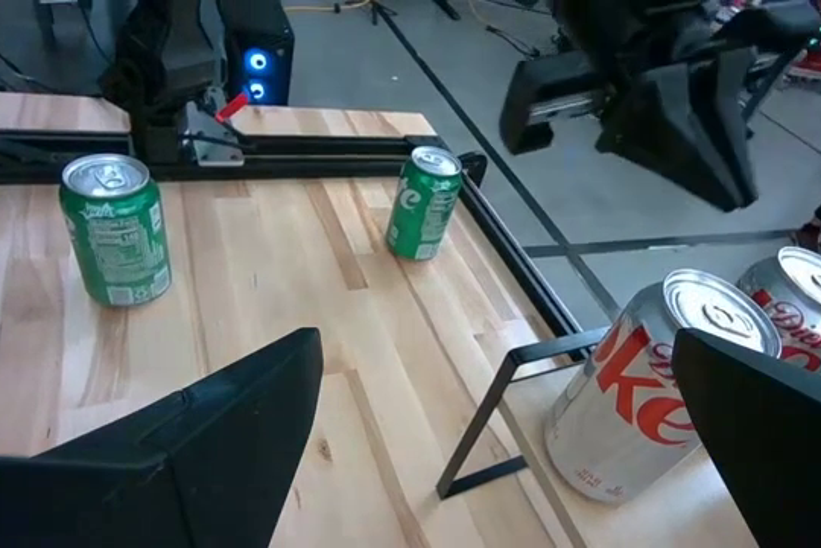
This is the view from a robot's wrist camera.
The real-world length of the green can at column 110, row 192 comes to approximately 12.5 centimeters.
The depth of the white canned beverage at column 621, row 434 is 22.7 centimeters.
